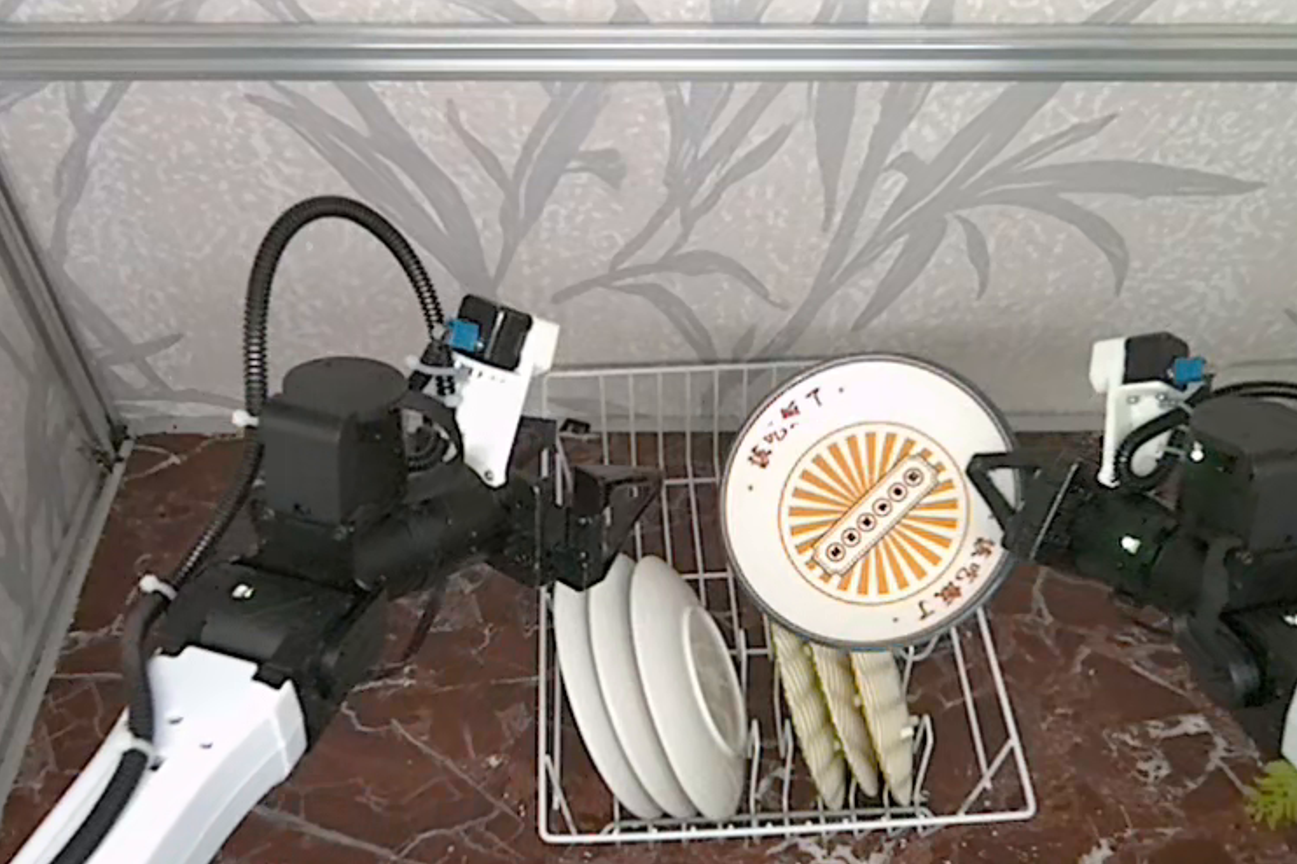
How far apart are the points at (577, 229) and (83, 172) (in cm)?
40.9
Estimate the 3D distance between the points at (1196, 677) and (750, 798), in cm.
38.5
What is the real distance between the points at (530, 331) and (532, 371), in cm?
2.1
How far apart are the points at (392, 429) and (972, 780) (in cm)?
53.7
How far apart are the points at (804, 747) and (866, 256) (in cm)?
48.5
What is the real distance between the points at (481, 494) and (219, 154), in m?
0.546
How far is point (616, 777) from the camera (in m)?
0.863
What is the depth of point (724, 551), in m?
0.853
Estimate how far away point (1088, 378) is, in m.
0.765
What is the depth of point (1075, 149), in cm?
106.0
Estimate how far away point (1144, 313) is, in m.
1.194
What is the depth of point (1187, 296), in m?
1.179
